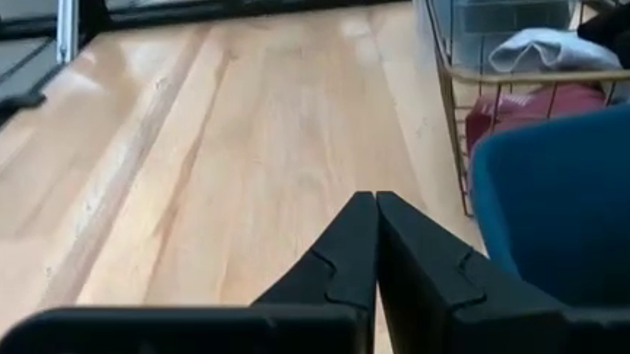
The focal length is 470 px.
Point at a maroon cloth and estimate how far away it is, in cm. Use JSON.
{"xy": [522, 111], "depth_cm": 31.1}
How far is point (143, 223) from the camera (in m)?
0.36
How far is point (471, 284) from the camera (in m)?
0.06
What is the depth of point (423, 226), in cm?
8.4
